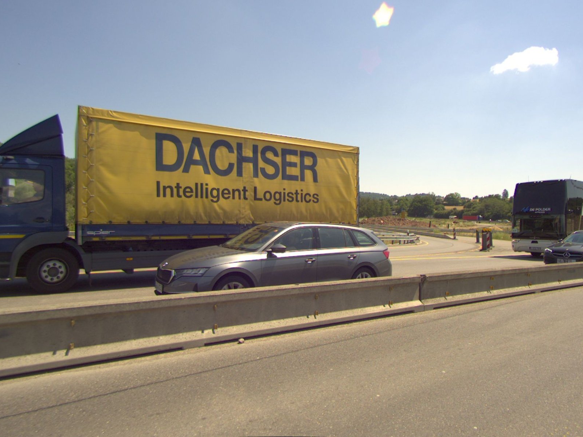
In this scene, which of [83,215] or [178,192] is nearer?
[178,192]

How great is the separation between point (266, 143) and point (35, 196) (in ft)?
16.9

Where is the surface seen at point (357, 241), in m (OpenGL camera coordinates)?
(1.29, -0.43, -7.01)

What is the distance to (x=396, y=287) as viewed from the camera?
6.05m

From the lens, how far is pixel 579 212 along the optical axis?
1896 centimetres

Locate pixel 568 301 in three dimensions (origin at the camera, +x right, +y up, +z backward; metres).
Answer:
(5.56, -1.61, -7.29)

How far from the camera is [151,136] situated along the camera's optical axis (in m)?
7.70

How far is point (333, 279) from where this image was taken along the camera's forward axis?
5340 millimetres

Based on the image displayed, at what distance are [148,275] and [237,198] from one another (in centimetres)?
268

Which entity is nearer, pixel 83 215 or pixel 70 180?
pixel 70 180

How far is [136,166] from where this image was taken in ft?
24.7

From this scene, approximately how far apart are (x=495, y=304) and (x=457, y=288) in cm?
80

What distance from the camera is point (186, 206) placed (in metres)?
8.09

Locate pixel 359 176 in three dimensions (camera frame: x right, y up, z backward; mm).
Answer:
(2044, 1236, -10924)

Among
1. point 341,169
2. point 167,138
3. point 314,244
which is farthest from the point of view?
point 341,169

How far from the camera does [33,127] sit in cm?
671

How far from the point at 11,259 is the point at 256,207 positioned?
5.10m

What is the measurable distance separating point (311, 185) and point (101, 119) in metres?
5.33

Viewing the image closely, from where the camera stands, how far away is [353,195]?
10.8 m

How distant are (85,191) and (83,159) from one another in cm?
104

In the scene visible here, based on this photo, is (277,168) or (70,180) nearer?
(70,180)

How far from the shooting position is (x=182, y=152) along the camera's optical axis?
318 inches

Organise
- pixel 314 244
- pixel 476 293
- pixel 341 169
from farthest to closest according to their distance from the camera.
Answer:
pixel 341 169, pixel 476 293, pixel 314 244
